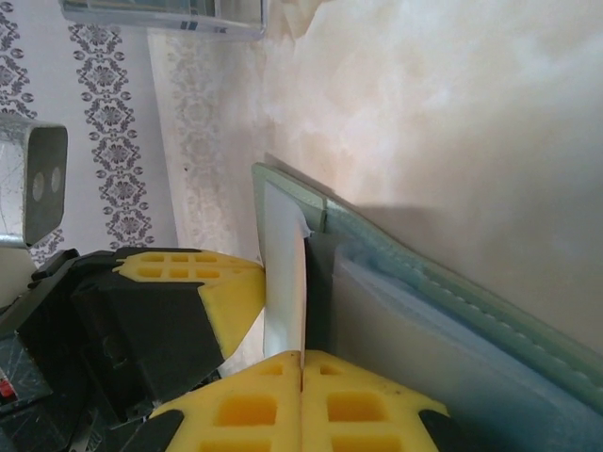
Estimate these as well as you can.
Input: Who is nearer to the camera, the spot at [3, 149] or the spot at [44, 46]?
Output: The spot at [3, 149].
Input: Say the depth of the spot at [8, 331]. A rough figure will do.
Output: Roughly 4 inches.
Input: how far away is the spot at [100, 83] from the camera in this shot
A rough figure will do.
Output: Roughly 22 inches.
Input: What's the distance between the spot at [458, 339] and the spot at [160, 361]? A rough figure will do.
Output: Roughly 5 inches.
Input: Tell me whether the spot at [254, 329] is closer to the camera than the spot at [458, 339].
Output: No.
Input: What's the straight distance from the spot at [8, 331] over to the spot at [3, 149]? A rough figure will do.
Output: Roughly 2 inches.
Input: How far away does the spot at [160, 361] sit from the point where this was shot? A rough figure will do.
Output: Roughly 6 inches.
